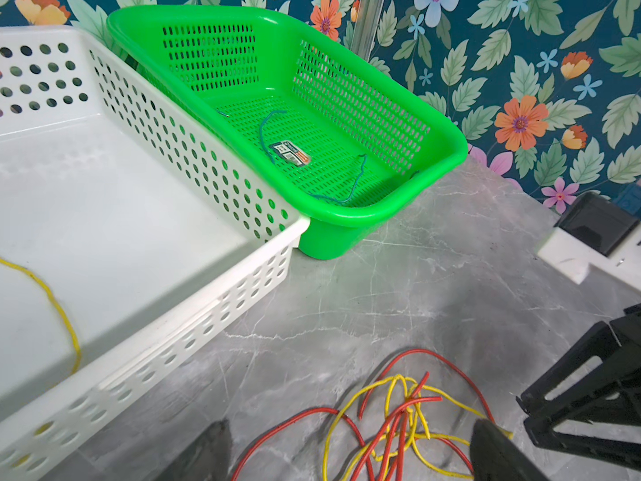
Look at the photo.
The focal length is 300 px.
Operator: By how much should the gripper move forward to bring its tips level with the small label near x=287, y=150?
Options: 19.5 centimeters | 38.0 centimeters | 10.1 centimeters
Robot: 38.0 centimeters
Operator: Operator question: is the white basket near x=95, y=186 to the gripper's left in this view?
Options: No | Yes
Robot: Yes
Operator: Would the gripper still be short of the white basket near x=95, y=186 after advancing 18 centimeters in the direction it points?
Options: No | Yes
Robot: Yes
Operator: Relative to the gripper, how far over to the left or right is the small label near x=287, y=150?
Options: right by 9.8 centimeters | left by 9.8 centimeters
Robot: left by 9.8 centimeters
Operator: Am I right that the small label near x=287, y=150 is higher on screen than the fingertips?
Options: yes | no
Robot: yes
